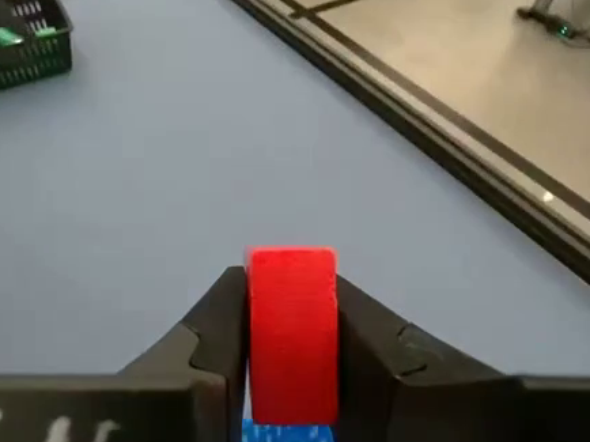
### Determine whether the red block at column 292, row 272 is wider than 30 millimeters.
no

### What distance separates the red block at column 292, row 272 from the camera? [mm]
Maybe 78 millimeters.

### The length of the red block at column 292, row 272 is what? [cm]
Somewhere around 3 centimeters.

